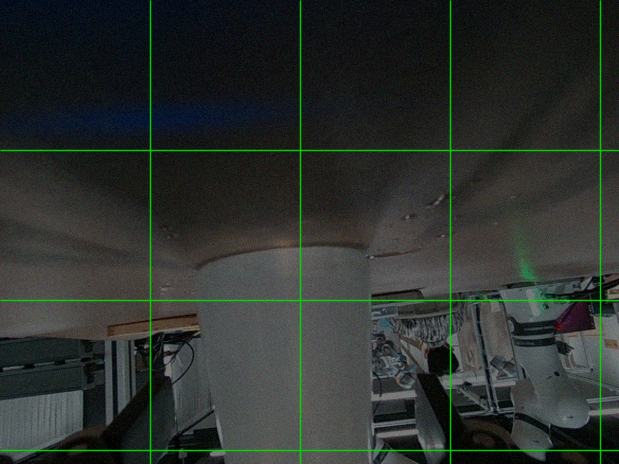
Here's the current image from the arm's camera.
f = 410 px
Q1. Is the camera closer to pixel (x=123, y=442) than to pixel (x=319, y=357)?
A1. Yes.

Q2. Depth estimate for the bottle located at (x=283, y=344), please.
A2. Roughly 13.8cm.

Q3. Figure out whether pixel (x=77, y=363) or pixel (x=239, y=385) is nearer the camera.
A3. Pixel (x=239, y=385).

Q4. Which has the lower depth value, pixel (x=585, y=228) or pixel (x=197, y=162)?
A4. Pixel (x=197, y=162).

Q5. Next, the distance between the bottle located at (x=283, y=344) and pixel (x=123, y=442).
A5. Roughly 5.3cm.

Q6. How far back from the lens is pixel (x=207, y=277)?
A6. Roughly 15.5cm.

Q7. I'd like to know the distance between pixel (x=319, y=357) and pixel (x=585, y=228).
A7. Roughly 13.8cm.

